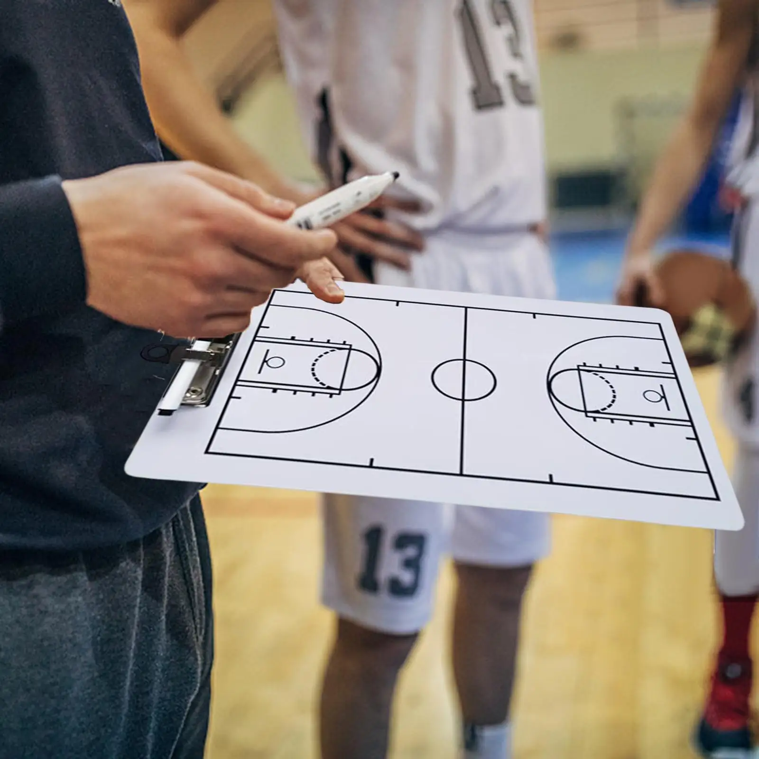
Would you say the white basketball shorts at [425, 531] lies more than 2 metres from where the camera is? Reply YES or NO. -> NO.
